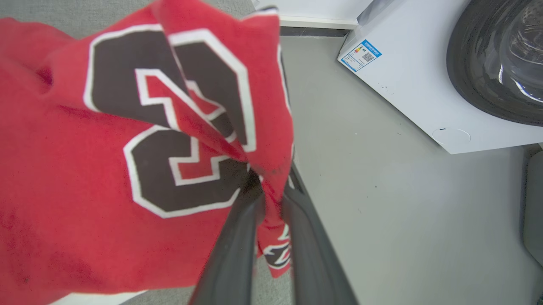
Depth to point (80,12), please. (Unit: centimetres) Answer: 14.2 cm.
